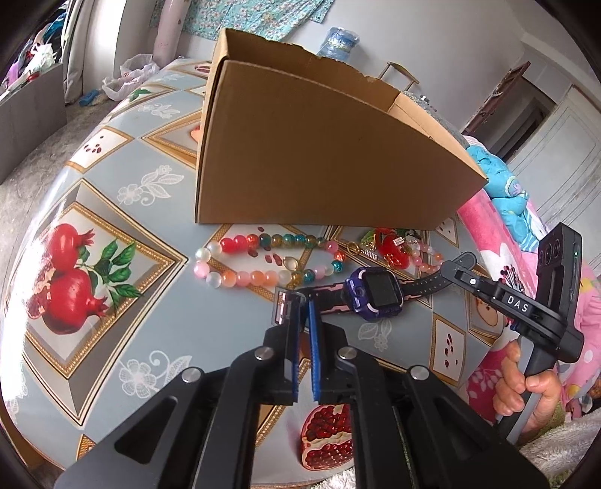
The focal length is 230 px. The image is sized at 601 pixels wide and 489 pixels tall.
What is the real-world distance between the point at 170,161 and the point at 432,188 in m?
0.24

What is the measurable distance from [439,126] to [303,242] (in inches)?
10.57

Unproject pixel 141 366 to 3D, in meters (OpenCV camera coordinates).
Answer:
(-0.085, 0.060, 0.091)

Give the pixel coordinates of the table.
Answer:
(113, 286)

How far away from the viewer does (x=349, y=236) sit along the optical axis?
207 mm

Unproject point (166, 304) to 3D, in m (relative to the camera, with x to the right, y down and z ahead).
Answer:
(-0.078, 0.030, 0.116)

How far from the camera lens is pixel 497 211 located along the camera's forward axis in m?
0.55

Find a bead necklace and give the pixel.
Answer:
(263, 263)

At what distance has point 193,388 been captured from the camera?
5.8 centimetres

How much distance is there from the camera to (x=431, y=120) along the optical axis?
0.26 meters

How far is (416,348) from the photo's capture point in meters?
0.17

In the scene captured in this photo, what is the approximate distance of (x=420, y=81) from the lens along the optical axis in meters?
1.64

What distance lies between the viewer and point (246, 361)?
0.239ft

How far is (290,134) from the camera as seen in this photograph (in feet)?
0.35

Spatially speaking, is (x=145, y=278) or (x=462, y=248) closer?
(x=145, y=278)

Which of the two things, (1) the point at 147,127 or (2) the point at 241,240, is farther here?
(1) the point at 147,127

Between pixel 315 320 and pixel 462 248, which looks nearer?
pixel 315 320

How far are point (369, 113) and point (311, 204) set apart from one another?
3.16 inches

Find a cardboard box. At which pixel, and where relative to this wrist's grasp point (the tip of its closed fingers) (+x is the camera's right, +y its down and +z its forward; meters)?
[319, 151], offset (0.011, -0.093, -0.008)

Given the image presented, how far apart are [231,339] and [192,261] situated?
55 millimetres
